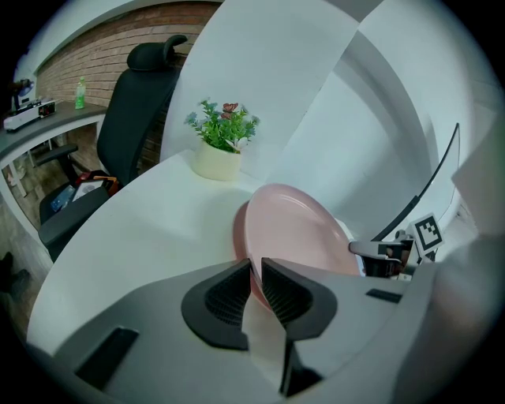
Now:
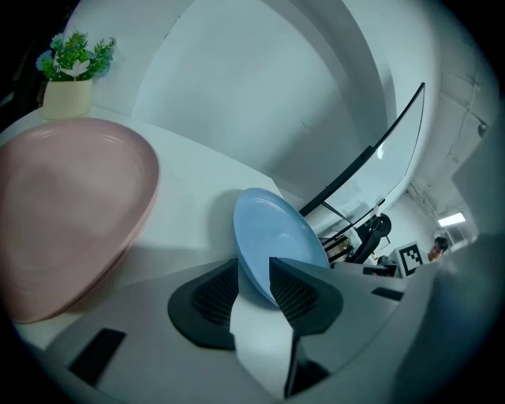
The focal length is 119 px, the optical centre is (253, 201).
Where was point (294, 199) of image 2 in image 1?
[351, 233]
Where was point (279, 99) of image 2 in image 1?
[349, 159]
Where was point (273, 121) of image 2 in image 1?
[343, 176]
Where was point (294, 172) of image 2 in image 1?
[354, 212]
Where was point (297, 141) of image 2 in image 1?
[358, 188]
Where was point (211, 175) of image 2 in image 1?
hidden
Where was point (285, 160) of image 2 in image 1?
[348, 203]
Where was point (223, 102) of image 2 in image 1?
[311, 165]
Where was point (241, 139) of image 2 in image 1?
[319, 190]
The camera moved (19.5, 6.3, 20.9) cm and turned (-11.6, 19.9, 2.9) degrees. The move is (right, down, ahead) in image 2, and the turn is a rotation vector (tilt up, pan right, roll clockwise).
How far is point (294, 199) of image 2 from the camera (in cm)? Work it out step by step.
In image 1: (351, 233)
Lens distortion: too large to triangulate
Depth by eye: about 93.4 cm
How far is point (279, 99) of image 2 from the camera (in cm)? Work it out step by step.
In image 1: (349, 159)
Lens distortion: too large to triangulate
Depth by eye: about 40.2 cm
